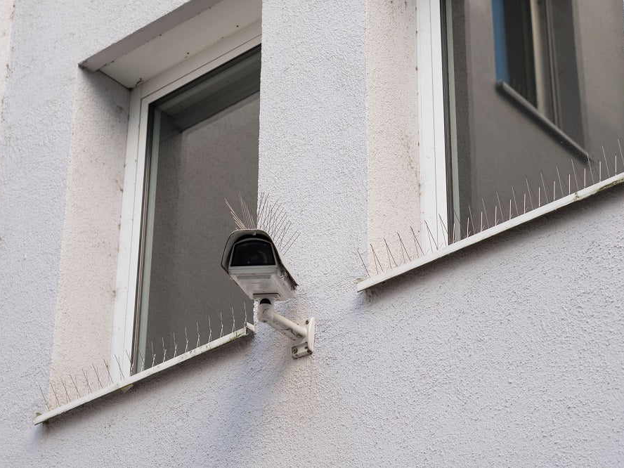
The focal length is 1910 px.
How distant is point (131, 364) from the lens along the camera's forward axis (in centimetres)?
877

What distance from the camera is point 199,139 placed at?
937cm

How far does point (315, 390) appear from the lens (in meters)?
6.78

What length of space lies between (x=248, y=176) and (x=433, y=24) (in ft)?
3.92

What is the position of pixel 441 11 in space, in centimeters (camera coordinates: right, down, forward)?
(55, -94, 812)

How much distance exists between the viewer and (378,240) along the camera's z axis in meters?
7.05

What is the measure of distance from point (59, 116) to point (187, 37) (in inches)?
29.6

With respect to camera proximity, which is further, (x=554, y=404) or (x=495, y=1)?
(x=495, y=1)

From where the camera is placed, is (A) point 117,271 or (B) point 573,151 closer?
(B) point 573,151

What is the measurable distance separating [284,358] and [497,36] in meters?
1.72

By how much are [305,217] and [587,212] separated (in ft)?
5.31

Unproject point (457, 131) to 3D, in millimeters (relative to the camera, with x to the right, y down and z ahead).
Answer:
(583, -411, 7643)

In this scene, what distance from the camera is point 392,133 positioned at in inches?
296

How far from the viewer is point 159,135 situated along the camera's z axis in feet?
31.7

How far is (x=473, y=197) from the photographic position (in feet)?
23.9

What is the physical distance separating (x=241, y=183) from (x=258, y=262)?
2.41m

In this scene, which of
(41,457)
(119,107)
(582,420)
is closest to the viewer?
(582,420)

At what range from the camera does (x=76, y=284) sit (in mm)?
8780

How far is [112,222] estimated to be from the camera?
30.6 feet

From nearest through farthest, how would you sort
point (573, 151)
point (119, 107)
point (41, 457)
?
point (573, 151)
point (41, 457)
point (119, 107)

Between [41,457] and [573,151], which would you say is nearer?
[573,151]

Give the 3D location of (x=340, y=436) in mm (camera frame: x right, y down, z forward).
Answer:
(97, 690, 6506)

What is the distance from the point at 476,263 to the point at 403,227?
3.30 ft
